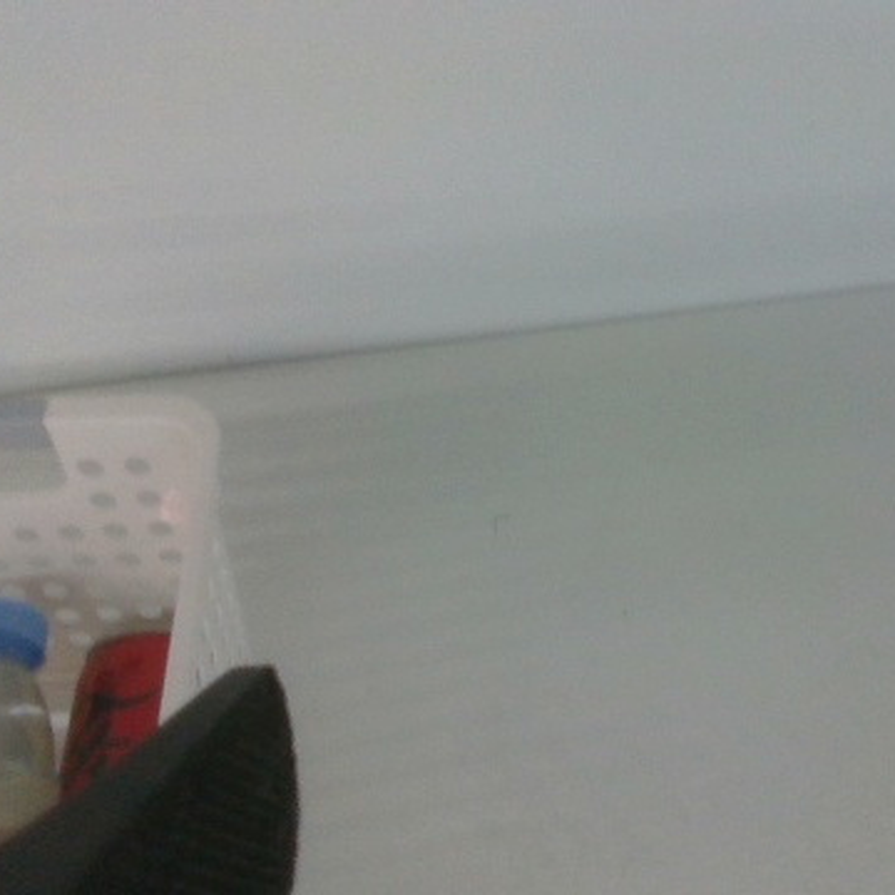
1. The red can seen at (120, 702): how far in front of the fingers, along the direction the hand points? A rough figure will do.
Looks like 239 mm.
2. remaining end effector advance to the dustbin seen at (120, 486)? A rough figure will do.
Approx. 253 mm.
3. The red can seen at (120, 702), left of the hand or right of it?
Confirmed: left.
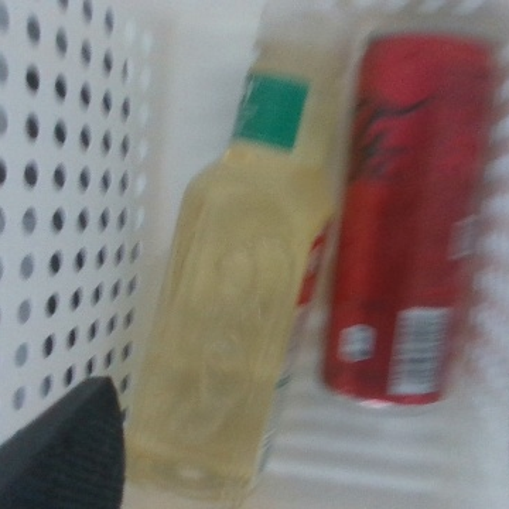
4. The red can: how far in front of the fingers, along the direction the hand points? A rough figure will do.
Looks like 131 mm.
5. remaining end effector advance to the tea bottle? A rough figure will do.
Approx. 109 mm.
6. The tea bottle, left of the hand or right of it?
Confirmed: left.
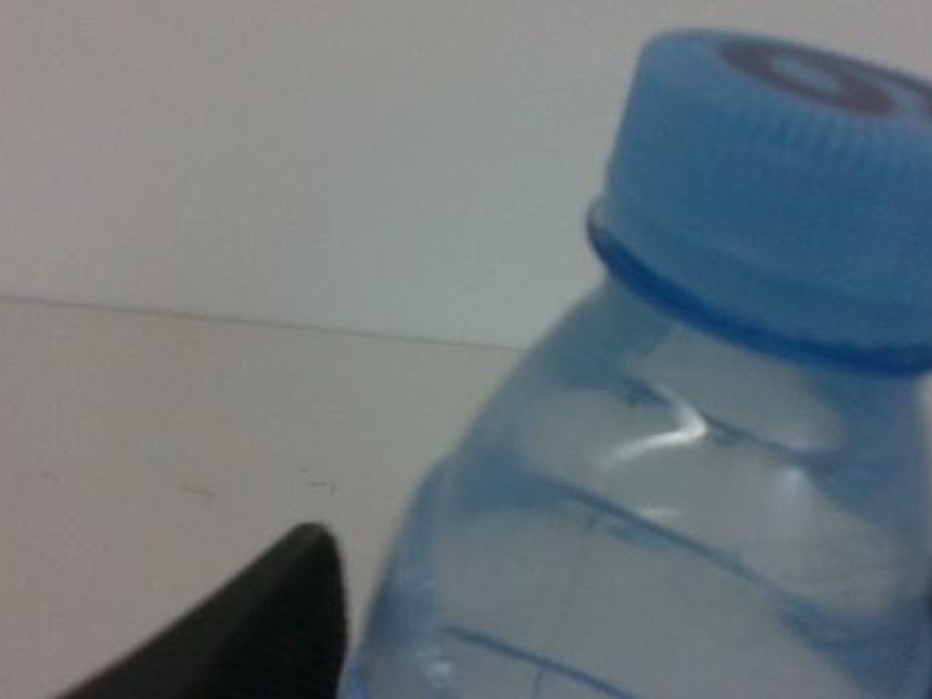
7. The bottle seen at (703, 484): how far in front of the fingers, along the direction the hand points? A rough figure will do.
Looks like 184 mm.
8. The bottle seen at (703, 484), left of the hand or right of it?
Confirmed: right.
